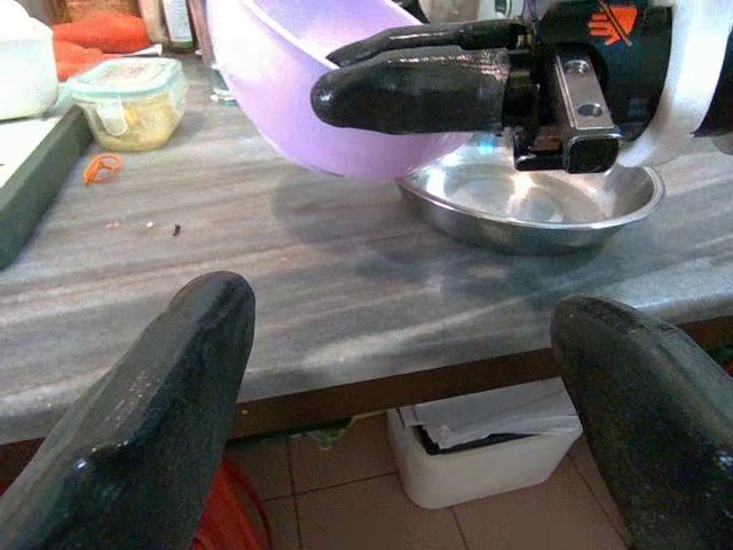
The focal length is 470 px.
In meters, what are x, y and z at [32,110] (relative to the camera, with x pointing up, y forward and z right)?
(0.115, 0.327, -0.240)

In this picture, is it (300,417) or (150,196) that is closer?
(300,417)

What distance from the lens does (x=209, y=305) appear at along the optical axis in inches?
3.21

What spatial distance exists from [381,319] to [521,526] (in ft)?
2.724

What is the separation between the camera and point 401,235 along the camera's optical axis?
255mm

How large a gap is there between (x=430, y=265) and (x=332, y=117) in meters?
0.101

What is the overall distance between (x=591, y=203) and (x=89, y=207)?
300 millimetres

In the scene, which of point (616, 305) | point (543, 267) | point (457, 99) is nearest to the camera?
point (616, 305)

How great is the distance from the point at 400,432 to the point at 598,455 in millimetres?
722

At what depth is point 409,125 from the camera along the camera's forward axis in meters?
0.150

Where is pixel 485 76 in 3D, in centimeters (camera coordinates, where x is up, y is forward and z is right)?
(6.0, 14.0, 3.4)

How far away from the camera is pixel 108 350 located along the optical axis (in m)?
0.183

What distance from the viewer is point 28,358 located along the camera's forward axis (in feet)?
0.586

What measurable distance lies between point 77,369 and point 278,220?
0.419 ft

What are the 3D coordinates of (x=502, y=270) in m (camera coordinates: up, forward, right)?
(0.001, 0.232, 0.064)

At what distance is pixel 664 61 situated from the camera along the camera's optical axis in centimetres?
13.1

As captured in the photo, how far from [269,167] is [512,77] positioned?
0.218m

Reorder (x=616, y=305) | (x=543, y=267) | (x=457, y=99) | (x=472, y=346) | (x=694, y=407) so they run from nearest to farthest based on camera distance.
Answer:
(x=694, y=407), (x=616, y=305), (x=457, y=99), (x=472, y=346), (x=543, y=267)

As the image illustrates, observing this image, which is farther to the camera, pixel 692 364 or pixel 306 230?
pixel 306 230

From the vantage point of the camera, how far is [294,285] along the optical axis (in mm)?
218

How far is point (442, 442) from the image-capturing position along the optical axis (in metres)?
0.693

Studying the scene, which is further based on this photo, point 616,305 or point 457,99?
point 457,99

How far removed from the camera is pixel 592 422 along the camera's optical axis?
0.085 metres
